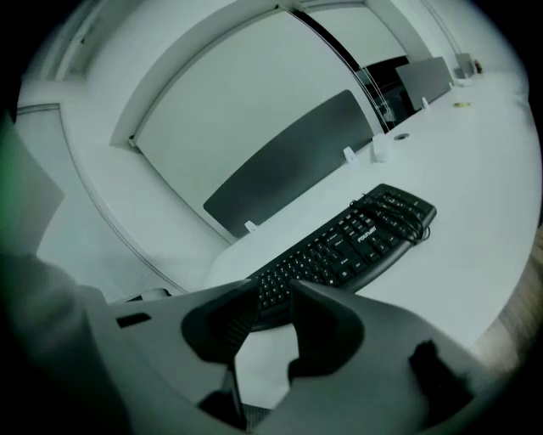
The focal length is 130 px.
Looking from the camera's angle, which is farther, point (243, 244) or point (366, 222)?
point (243, 244)

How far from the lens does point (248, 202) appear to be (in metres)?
0.544

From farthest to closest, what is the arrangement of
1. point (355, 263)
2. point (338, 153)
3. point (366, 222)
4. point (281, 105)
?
1. point (281, 105)
2. point (338, 153)
3. point (366, 222)
4. point (355, 263)

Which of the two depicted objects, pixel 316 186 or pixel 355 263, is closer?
pixel 355 263

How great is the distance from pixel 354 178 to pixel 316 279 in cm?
34.6

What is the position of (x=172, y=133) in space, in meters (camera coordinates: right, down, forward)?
(-0.565, -0.475, 0.533)

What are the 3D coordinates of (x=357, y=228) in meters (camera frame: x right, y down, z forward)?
(0.153, 0.018, 0.208)

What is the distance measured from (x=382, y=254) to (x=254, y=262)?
0.371 meters

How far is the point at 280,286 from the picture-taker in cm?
23.5

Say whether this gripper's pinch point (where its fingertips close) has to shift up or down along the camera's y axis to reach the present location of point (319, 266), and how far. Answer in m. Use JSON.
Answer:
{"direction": "down", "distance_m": 0.031}

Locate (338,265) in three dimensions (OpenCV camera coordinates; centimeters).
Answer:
(10.4, 7.6, 18.7)

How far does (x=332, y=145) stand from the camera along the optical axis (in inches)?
17.18

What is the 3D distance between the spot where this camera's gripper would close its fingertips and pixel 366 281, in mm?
147

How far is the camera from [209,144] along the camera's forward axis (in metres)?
0.580

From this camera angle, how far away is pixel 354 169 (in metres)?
0.400

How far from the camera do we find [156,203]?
22.99 inches

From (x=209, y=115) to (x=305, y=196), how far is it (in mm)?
627

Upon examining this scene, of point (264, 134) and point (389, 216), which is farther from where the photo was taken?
point (264, 134)

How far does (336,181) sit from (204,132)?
67.5 cm

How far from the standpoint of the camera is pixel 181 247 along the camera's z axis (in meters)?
0.591

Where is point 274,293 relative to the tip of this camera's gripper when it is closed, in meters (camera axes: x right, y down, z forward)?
(0.009, 0.094, 0.124)

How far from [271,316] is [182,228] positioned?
0.720m

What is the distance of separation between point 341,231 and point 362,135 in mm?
470

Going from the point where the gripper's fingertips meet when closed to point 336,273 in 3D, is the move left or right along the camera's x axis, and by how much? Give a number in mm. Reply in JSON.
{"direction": "right", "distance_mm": 105}

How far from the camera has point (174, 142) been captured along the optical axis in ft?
1.824

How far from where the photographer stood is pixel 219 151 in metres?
0.601

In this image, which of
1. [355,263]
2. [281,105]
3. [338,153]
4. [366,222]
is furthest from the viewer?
[281,105]
